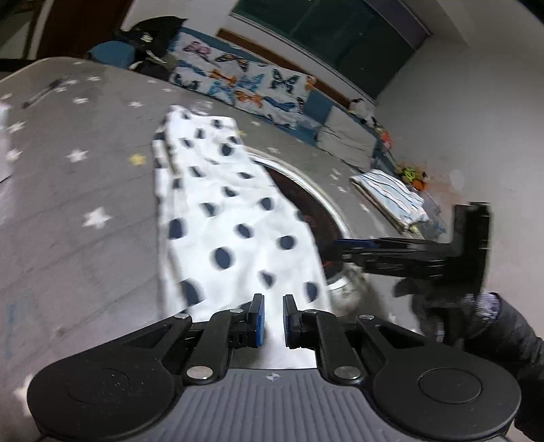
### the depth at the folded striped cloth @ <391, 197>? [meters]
0.644

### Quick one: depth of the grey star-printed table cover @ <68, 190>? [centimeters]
18.5

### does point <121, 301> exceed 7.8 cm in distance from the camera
Yep.

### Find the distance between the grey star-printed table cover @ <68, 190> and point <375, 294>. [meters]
0.420

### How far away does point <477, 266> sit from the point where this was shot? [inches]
7.6

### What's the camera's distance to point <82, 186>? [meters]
0.199

